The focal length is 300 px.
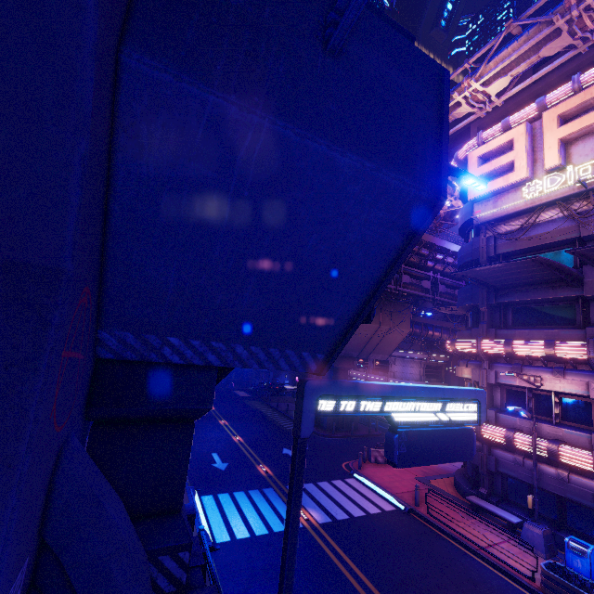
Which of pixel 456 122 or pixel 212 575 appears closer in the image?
pixel 212 575

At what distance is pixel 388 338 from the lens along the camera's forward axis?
31922 millimetres

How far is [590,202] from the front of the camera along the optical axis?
14.5m

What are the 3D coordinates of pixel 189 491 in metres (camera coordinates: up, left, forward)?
(-9.96, 5.49, 15.21)

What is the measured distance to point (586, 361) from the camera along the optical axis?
13430mm

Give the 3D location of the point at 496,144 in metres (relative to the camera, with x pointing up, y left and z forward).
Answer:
(9.12, -11.90, 17.75)

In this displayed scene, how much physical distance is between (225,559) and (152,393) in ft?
30.4

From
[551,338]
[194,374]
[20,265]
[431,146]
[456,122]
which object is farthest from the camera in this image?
[456,122]

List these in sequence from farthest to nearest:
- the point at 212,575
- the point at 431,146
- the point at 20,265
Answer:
1. the point at 212,575
2. the point at 431,146
3. the point at 20,265

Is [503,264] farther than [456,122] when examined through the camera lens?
No

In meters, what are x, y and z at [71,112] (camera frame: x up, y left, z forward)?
(1.58, 1.94, 2.54)

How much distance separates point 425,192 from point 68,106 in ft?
16.0

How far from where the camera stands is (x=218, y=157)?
13.0 feet

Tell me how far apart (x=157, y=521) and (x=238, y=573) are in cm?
671

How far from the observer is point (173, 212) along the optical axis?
13.9ft

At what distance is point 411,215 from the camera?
5.31 meters

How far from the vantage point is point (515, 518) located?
14.5 metres

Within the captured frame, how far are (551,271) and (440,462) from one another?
38.7 ft

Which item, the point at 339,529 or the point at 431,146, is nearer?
the point at 431,146

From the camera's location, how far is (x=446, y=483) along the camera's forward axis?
1978cm

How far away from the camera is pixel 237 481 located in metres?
17.3

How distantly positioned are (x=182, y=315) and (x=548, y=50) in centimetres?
2159

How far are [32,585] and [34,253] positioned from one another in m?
4.32
